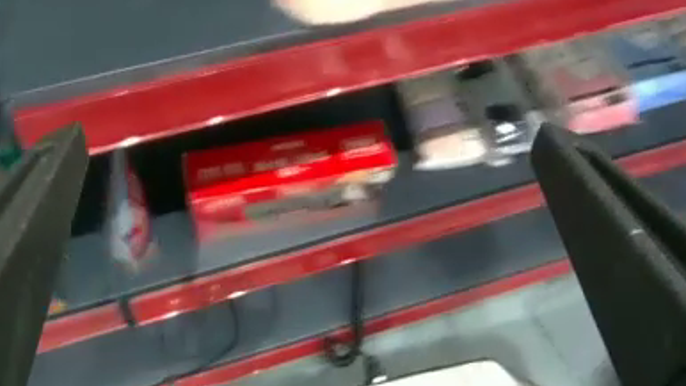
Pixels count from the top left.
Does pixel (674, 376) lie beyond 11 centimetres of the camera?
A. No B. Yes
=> A
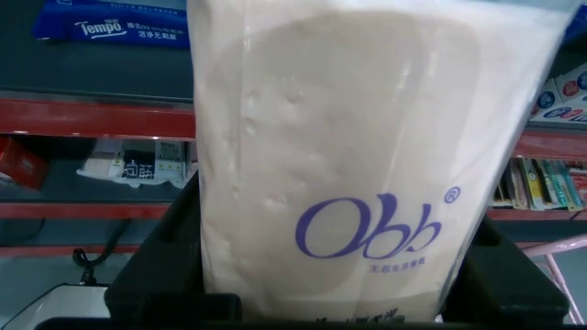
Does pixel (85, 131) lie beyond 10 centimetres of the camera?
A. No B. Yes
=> B
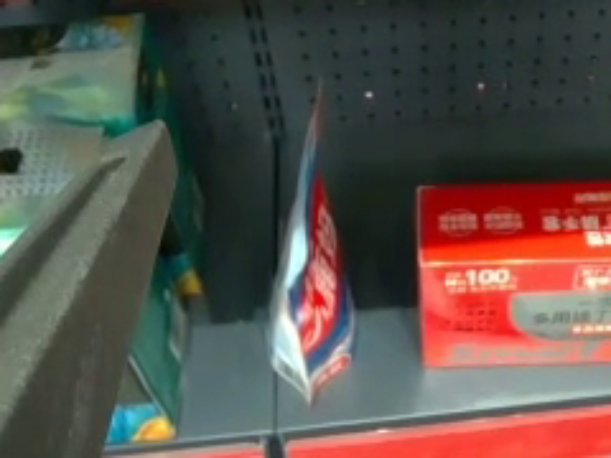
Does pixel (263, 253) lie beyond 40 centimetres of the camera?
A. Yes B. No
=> A
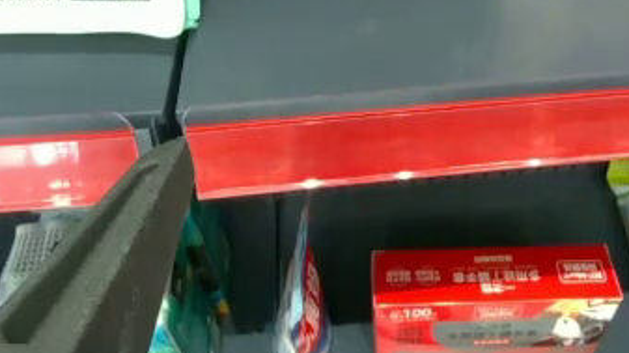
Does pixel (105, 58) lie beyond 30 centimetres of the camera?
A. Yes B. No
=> A
